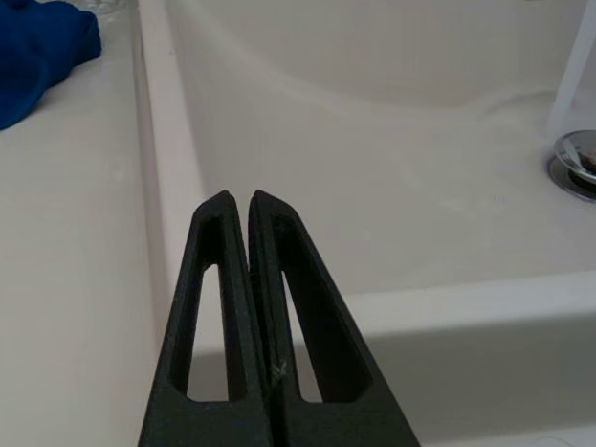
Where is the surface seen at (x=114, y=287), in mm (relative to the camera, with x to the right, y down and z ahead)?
(-74, 26, 245)

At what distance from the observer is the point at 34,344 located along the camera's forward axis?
22.0cm

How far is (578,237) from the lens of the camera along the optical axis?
40.5cm

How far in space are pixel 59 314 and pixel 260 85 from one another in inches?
10.44

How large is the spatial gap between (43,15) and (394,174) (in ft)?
0.812

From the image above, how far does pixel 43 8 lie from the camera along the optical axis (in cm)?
37.2

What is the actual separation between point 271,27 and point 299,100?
55 millimetres

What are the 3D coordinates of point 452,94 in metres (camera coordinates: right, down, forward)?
(0.113, -0.097, 0.500)

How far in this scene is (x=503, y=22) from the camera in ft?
1.611

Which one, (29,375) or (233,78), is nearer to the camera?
(29,375)

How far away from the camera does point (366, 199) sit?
40.6 cm

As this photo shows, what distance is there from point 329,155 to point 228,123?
0.240 feet

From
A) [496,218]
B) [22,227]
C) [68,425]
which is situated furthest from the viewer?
[496,218]

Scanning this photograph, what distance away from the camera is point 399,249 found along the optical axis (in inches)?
14.67

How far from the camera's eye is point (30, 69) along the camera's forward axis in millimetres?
337

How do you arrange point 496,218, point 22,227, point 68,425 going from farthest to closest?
point 496,218, point 22,227, point 68,425

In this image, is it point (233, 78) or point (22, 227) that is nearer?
point (22, 227)

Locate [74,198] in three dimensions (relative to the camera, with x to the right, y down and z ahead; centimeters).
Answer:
(-10.6, -1.2, 28.5)

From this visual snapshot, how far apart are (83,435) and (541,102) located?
44.0cm

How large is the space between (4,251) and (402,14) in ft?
1.096

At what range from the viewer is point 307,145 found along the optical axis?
43.3cm

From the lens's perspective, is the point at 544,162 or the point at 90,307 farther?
the point at 544,162

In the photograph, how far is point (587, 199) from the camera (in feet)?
1.450
